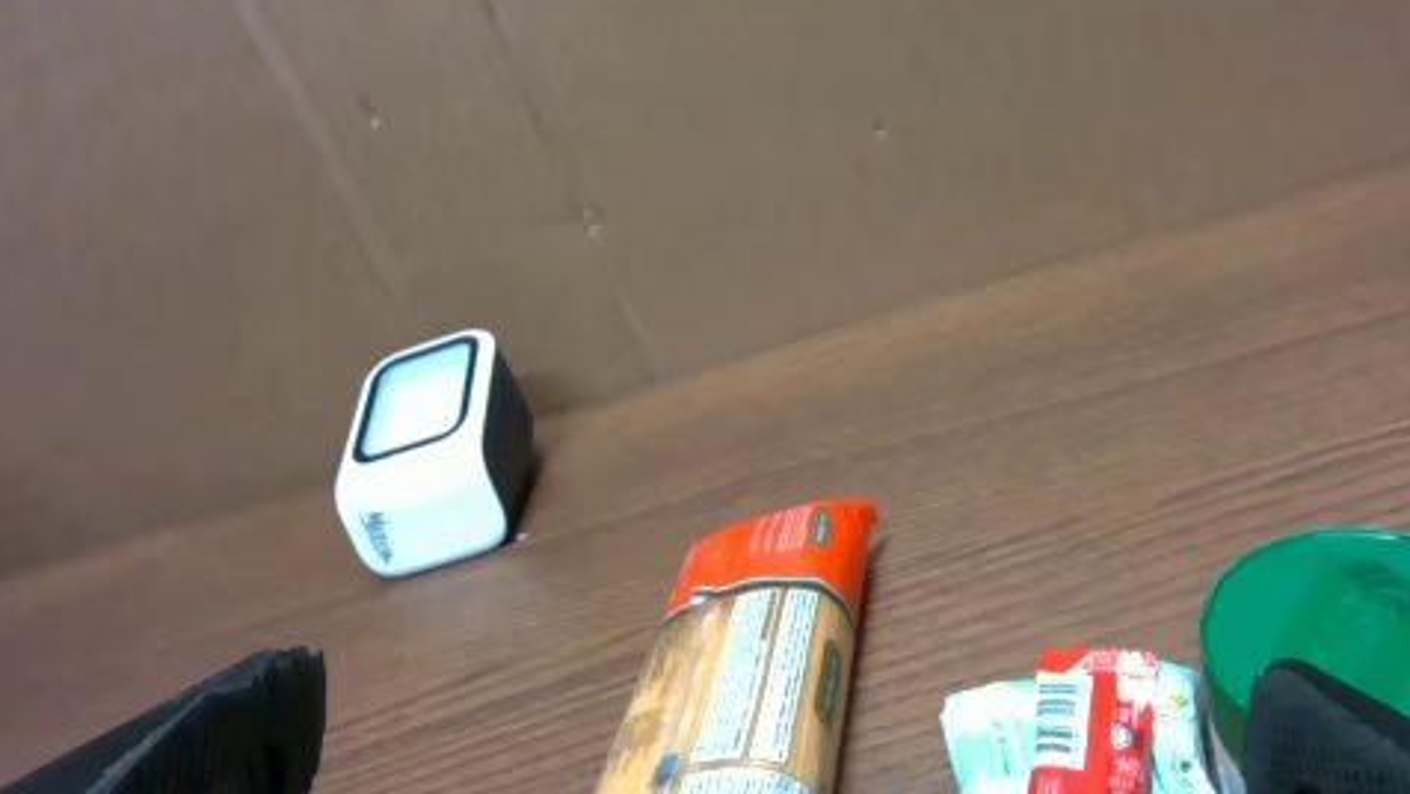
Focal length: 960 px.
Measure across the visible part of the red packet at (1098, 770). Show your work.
True span ≈ 2.8 cm
Edge pixels: (1035, 765), (1147, 774)
Apparent span = √((1147 − 1035)² + (774 − 765)²) = 112 px
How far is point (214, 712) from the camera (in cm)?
7.8
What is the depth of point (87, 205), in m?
0.625
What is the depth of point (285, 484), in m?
0.714
